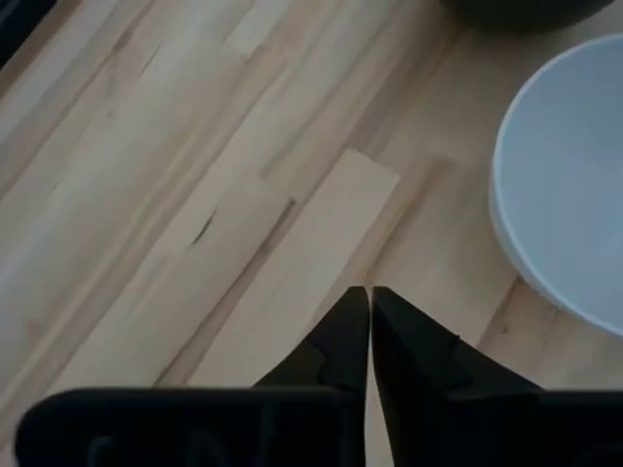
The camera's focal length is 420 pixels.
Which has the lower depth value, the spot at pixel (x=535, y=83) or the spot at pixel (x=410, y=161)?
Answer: The spot at pixel (x=535, y=83).
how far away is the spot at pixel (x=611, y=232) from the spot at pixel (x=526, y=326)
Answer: 7.6 centimeters.
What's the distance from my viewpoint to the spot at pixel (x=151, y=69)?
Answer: 30.9 centimeters.
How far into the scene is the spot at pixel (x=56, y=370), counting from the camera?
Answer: 27.0 centimeters.
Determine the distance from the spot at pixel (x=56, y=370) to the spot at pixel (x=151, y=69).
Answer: 21.3 centimeters.
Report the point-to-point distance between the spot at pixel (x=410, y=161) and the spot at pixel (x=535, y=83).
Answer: 9.1 centimeters.
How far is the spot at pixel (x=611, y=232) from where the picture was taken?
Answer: 24.0 centimeters.
